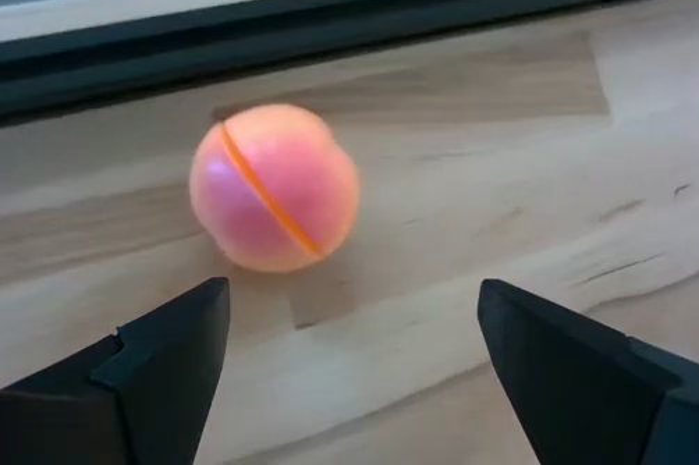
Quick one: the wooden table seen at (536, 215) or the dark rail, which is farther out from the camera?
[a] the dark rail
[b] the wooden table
[b] the wooden table

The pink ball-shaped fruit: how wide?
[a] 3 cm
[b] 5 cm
[b] 5 cm

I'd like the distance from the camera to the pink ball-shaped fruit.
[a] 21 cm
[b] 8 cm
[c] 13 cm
[c] 13 cm

